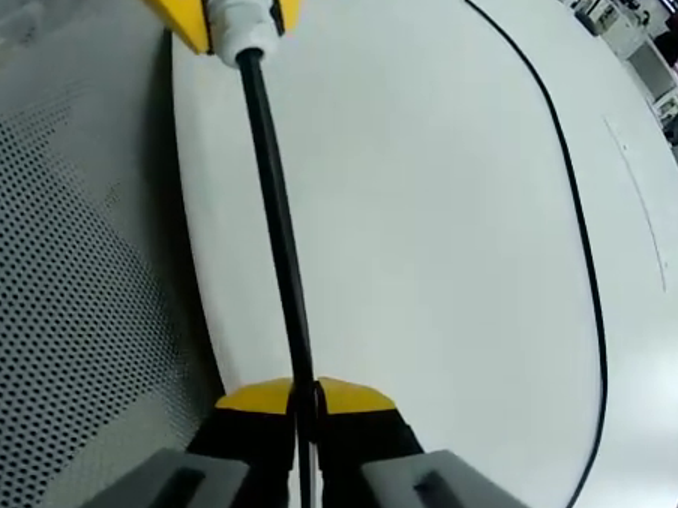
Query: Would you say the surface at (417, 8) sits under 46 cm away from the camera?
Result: Yes.
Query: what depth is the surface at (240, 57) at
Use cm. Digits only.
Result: 7.2
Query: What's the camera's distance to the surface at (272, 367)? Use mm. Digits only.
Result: 153
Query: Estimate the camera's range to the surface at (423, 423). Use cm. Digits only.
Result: 16.3
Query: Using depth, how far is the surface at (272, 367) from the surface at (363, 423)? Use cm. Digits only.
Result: 8.7
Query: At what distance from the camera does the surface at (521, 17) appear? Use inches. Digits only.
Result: 14.1
